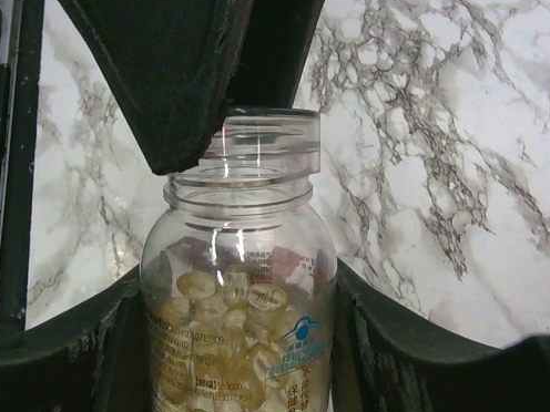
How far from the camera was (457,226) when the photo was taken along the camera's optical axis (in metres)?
0.405

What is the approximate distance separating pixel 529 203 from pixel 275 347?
0.404 metres

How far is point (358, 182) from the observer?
0.421 meters

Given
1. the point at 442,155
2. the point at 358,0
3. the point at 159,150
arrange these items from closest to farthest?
1. the point at 159,150
2. the point at 442,155
3. the point at 358,0

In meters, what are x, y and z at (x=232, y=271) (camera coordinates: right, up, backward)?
(-0.009, -0.014, -0.093)

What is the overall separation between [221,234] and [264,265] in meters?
0.011

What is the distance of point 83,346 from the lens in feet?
0.248

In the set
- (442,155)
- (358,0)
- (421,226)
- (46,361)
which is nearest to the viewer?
(46,361)

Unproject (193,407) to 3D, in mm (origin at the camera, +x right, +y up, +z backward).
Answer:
(-19, -46, -98)

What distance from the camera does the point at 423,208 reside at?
0.412 m

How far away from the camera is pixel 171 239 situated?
97mm

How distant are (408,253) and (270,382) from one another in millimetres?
320

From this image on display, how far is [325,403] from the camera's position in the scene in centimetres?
11.3

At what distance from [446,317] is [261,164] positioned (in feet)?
1.101

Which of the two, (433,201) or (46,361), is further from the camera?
(433,201)

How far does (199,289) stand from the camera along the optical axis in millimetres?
93

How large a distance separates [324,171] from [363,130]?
0.208 feet

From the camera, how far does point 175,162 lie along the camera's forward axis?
84mm

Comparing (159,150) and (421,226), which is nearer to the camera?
(159,150)

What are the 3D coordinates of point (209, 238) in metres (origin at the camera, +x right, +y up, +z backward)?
(-0.014, -0.007, -0.093)

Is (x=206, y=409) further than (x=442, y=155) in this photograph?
No

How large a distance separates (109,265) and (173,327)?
31.1 cm

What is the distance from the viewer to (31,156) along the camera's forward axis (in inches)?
16.79
